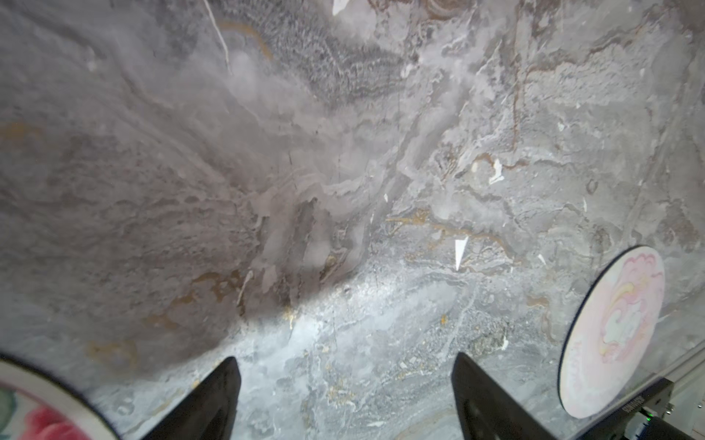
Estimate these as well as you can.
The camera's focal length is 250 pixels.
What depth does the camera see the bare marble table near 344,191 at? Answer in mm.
112
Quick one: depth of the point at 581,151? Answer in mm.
170
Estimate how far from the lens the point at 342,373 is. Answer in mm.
132
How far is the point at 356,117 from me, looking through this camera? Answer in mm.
107
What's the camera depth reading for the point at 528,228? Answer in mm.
165
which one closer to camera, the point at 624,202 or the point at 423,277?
point at 423,277
